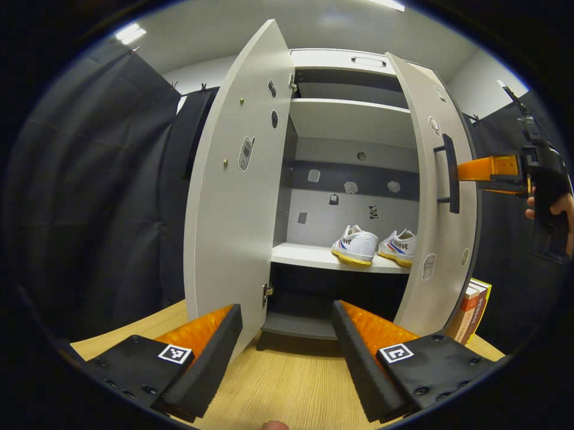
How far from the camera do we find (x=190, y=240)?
0.511 ft

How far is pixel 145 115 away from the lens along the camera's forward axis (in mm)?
702

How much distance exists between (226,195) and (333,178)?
53.0cm

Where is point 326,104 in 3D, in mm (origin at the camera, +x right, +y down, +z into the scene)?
(110, -348, 448)

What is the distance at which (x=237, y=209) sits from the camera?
23.5 centimetres

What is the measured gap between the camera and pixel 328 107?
0.459m

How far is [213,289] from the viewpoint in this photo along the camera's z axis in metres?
0.188

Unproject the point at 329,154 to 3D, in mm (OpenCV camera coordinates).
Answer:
(155, -254, 666)

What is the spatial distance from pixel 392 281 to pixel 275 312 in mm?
444

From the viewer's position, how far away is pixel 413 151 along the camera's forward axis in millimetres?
605

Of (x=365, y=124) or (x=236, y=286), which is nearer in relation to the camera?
(x=236, y=286)

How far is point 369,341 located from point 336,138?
2.374 ft

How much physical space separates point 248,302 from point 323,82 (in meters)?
0.763

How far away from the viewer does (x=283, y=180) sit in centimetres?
53.1

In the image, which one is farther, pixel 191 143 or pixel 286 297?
pixel 191 143

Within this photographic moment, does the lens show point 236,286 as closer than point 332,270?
Yes

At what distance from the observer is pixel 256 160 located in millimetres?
274

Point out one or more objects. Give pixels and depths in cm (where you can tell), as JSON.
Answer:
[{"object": "wooden floor", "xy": [281, 384]}, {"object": "pale grey shoe cabinet", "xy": [350, 122], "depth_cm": 51.9}]
